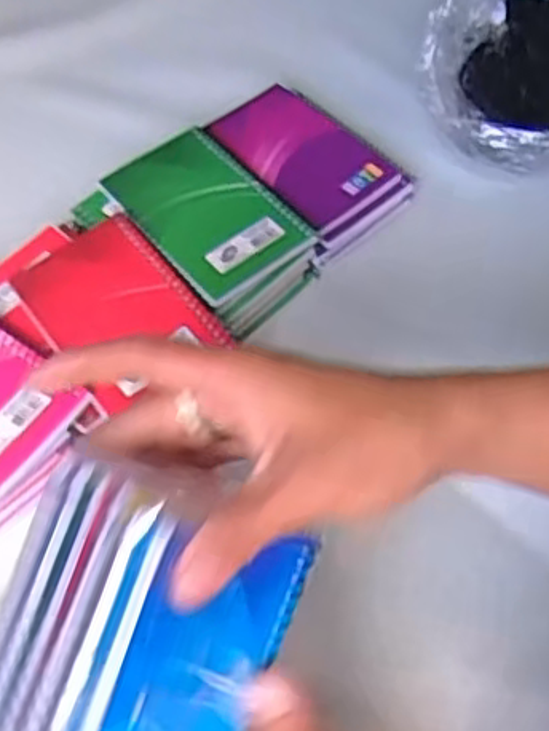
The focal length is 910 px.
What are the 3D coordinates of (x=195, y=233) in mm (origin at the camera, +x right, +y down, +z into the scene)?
(-48, -83, 572)

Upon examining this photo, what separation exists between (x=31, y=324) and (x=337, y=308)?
7.58 inches

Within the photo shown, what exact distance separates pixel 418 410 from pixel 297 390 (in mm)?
42

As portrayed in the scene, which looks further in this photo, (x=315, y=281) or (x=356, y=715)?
(x=315, y=281)

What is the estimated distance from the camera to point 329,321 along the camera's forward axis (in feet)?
2.003

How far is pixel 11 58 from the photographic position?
735mm

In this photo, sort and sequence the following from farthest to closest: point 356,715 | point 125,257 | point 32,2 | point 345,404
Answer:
point 32,2 > point 125,257 > point 356,715 > point 345,404

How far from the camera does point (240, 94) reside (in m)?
0.699

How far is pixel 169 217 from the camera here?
1.914 ft

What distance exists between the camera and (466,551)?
0.482m

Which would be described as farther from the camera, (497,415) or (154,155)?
(154,155)

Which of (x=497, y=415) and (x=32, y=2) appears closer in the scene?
(x=497, y=415)

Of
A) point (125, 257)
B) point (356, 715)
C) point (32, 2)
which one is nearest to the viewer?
point (356, 715)

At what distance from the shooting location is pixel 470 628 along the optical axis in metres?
0.476

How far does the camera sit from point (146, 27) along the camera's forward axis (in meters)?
0.733

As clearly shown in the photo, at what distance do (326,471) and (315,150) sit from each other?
1.115 ft

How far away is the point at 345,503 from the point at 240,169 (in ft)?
1.125

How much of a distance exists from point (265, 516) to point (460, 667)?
0.700ft

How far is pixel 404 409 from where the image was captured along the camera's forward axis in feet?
1.028

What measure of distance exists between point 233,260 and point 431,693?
0.265m

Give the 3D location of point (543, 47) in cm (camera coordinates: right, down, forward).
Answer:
(19.4, -22.9, 62.2)

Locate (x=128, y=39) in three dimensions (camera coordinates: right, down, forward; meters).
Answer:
(-0.117, -0.263, 0.727)

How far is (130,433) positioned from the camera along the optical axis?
34.4 centimetres
